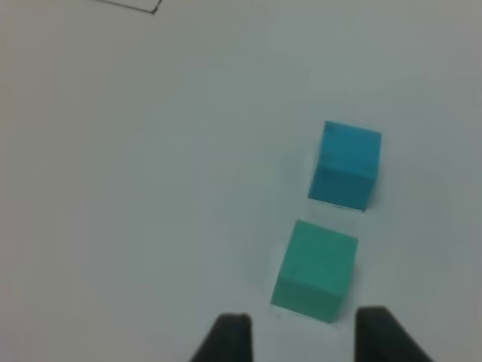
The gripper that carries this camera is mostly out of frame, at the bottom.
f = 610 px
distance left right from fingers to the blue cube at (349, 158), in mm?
right: 47
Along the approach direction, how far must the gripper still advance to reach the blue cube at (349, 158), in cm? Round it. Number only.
29
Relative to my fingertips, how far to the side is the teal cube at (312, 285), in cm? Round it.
right: 2
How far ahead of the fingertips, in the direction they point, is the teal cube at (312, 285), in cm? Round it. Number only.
21
